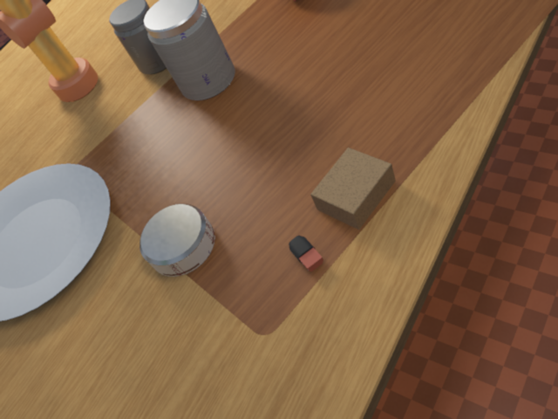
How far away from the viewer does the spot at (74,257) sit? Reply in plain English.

In this image, the depth of the spot at (74,257) is roughly 699 mm.

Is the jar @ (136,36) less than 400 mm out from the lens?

No

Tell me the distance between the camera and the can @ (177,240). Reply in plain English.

In this image, the depth of the can @ (177,240) is roughly 629 mm.

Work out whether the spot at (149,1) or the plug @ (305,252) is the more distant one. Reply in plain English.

Of the spot at (149,1) and the plug @ (305,252), the one sitting further away is the spot at (149,1).

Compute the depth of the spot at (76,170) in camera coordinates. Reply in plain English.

In camera coordinates, the spot at (76,170) has a depth of 790 mm.

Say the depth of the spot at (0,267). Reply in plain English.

Seen from the camera, the spot at (0,267) lies at a depth of 742 mm.

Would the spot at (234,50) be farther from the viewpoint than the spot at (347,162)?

Yes

